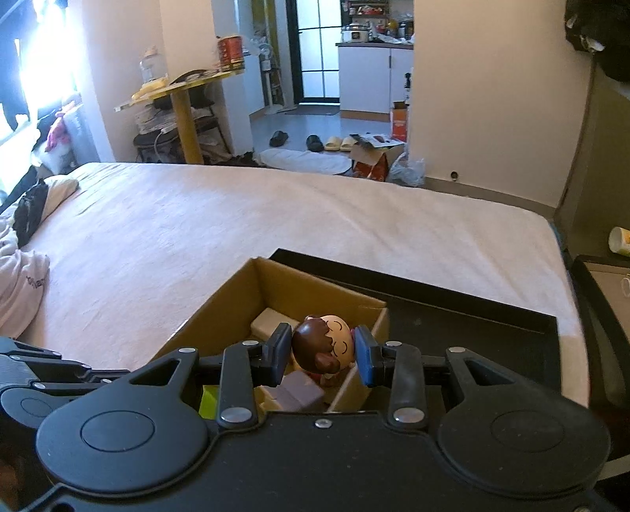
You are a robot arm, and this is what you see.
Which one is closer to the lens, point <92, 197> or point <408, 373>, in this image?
point <408, 373>

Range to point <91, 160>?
62.8 in

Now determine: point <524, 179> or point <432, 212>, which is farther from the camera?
point <524, 179>

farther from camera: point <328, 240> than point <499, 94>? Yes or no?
no

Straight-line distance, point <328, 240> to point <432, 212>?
8.5 in

